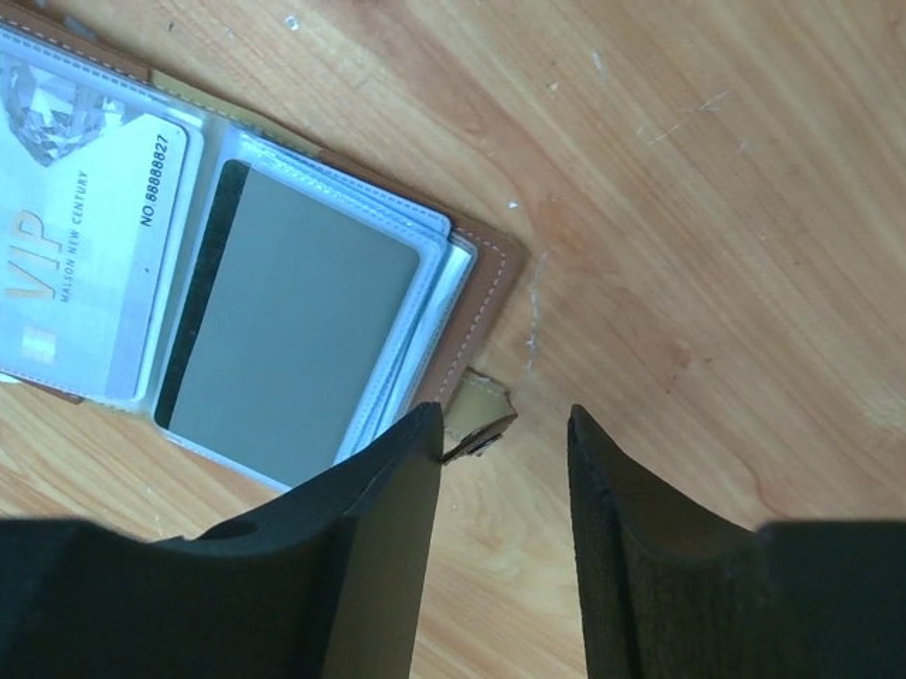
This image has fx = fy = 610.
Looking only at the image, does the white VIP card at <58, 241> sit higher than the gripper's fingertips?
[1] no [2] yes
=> 2
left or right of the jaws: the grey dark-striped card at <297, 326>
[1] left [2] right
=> 1
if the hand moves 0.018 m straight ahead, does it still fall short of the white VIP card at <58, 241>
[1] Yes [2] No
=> 1
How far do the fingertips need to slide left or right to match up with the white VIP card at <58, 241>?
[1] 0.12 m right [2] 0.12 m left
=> 2
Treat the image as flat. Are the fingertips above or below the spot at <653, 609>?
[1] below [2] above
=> 2
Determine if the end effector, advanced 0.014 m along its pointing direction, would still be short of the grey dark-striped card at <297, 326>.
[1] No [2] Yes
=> 2
